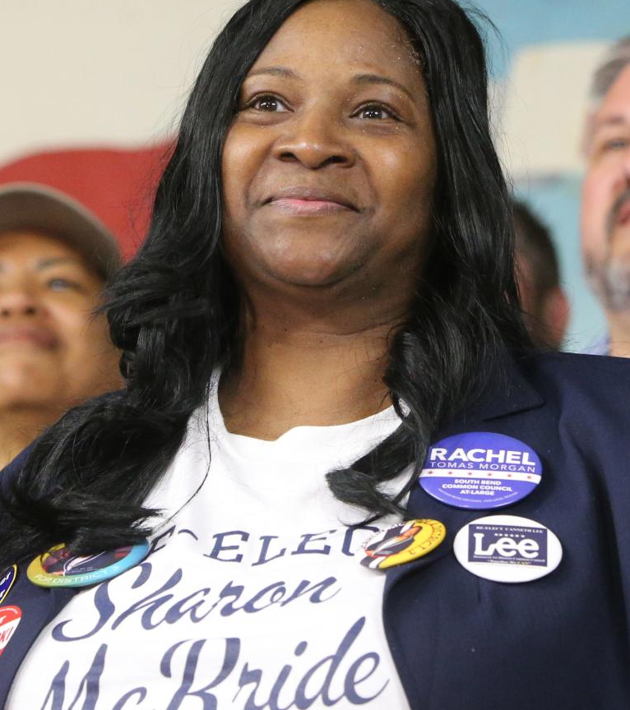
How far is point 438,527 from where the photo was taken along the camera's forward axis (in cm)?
152

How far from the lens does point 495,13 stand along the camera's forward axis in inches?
113

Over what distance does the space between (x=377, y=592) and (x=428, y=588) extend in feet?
0.18

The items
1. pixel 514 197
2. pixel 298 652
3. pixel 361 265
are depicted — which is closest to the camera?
pixel 298 652

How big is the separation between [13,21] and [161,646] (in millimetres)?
2026

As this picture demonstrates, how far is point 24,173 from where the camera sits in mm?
3161

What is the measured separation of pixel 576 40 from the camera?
9.24ft

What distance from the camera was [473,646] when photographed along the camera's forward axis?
141 cm

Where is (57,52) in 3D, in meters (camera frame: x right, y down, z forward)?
(-0.58, -0.68, 3.15)

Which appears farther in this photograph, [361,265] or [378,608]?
[361,265]

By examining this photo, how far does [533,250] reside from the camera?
9.00 ft

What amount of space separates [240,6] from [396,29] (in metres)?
0.25

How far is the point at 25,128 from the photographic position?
3.14m

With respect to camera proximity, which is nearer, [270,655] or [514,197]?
[270,655]

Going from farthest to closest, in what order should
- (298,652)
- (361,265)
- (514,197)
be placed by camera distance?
(514,197) > (361,265) > (298,652)

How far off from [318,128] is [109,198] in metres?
1.54

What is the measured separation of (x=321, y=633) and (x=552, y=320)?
1376 millimetres

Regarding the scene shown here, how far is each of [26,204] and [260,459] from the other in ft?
4.57

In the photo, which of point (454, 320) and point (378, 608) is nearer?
point (378, 608)

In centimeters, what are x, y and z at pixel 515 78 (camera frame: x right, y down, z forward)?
(40, -56, 283)

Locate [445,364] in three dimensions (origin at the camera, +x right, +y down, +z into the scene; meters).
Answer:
(0.16, 0.01, 1.73)

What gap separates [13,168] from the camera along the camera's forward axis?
3163 mm

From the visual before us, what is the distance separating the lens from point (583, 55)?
2.80 metres
